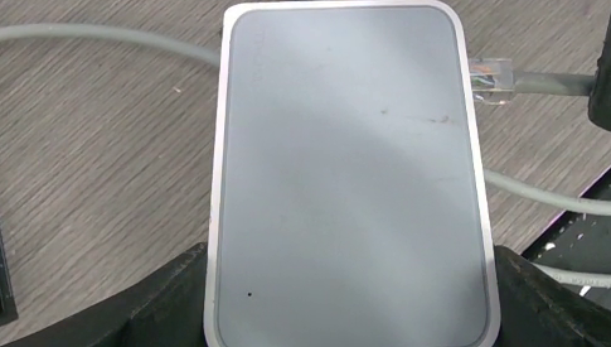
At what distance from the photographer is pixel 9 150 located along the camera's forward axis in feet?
0.882

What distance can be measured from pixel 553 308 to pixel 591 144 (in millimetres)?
208

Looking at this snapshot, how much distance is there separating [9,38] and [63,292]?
0.384ft

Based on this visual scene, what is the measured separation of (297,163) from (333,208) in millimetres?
15

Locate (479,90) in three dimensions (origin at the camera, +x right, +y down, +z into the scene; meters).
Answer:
(0.051, -0.024, 0.157)

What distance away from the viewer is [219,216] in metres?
0.136

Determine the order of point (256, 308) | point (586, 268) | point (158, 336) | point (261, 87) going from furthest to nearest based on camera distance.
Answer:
point (586, 268) > point (261, 87) > point (256, 308) > point (158, 336)

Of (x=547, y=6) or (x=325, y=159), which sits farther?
(x=547, y=6)

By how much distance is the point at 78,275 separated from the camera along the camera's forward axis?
0.266 meters

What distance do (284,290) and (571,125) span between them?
20.5cm

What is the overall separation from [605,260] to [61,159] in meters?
0.273

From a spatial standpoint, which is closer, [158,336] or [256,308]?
[158,336]

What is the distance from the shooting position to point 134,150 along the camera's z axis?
26.9 cm

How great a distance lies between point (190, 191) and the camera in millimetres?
267

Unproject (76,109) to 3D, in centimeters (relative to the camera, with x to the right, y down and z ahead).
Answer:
(-10.8, -3.0, 27.0)

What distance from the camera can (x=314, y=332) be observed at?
0.405 ft

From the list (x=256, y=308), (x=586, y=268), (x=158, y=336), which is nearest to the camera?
(x=158, y=336)

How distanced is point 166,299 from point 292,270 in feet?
0.107

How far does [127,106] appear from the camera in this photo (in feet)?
0.885

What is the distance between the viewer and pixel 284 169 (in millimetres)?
139

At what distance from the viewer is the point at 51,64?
271 millimetres

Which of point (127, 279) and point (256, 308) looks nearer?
point (256, 308)

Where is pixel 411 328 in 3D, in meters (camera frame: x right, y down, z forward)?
(0.024, 0.035, 0.122)
